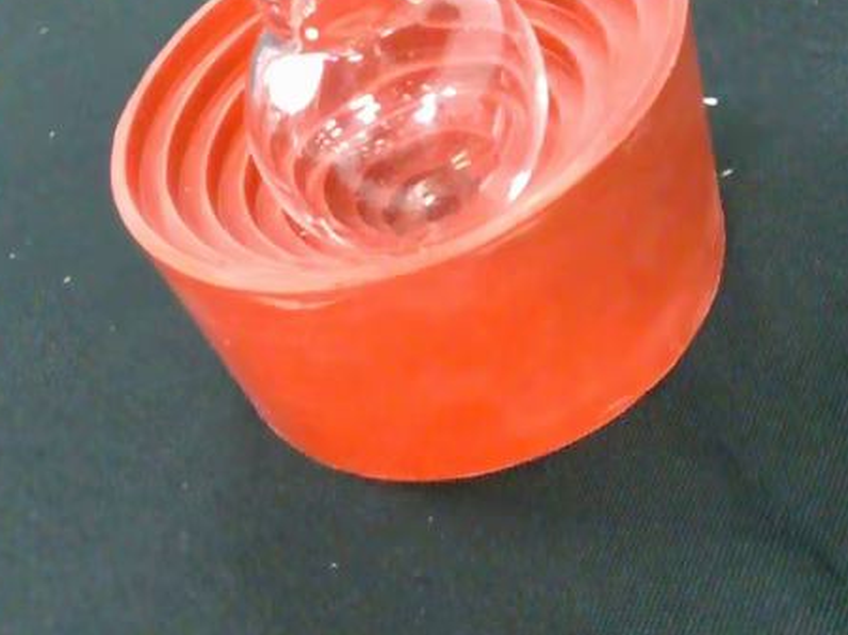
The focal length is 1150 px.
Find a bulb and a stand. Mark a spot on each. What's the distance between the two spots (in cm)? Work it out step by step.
Bulb: pixel (394, 102), depth ≈ 17.2 cm
Stand: pixel (487, 328), depth ≈ 15.9 cm
Gap in the image plane ≈ 3.6 cm
Depth gap = 17.2 − 15.9 = 1.3 cm
Distance = √(gap in the image plane² + depth gap²) = √(3.6² + 1.3²) = 3.8 cm
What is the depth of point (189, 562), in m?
0.198
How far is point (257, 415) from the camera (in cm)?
21.3
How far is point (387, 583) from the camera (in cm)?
18.3
